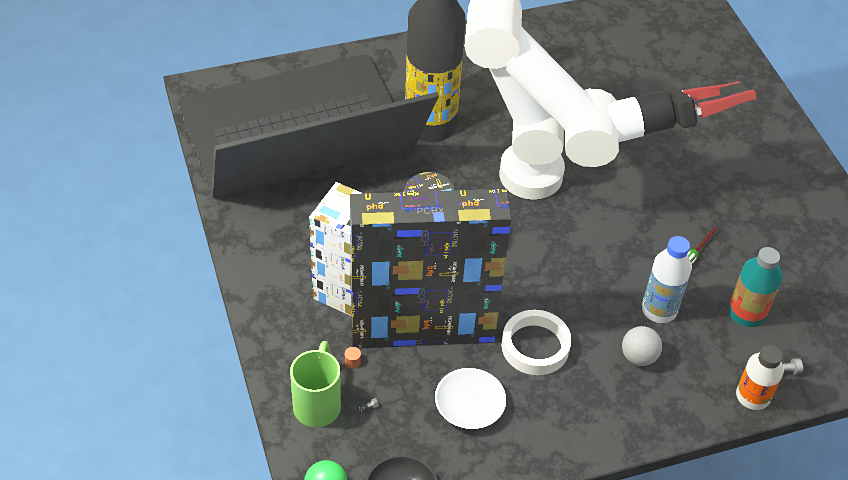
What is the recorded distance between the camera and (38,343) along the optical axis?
2.63 metres

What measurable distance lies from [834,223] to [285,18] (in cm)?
167.8

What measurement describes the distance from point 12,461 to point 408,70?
1107mm

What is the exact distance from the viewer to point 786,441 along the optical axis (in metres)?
2.55

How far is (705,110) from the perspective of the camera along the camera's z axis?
72.72 inches

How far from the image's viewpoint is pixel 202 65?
3.16m

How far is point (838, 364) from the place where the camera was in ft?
6.16

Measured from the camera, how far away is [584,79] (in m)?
2.23

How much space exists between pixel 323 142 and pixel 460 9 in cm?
29.1

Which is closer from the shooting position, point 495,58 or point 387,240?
point 387,240

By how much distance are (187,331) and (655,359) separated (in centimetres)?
116.1

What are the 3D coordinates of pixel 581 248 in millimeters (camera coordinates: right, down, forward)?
(244, 13, 1995)

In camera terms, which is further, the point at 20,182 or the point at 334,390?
the point at 20,182

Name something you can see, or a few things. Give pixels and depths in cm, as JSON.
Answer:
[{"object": "bottle", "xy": [667, 281], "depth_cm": 183.5}, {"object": "bowl", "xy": [470, 398], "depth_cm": 181.1}]

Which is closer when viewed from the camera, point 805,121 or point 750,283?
point 750,283

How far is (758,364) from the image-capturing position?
1.76 metres

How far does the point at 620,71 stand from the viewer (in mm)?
2251

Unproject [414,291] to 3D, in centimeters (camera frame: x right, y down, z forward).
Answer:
(-1.3, 7.0, 176.5)
